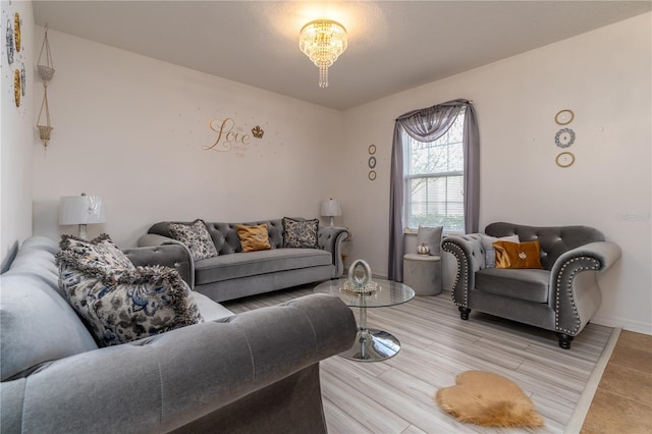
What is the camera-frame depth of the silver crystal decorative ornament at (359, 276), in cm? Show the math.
Edges: (339, 288), (379, 288)
True size across the view ≈ 28.6 cm
Apparent size = 379 − 339 = 40 px
Focal length ≈ 310 px
Distance = focal length × true size ÷ apparent size = 310 × 28.6 ÷ 40 = 221.7 cm
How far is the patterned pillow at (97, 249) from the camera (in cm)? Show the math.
Edges: (59, 246), (129, 258)
True size across the view ≈ 27.3 cm
Apparent size = √((129 − 59)² + (258 − 246)²) = 71 px
Distance = focal length × true size ÷ apparent size = 310 × 27.3 ÷ 71 = 119.2 cm
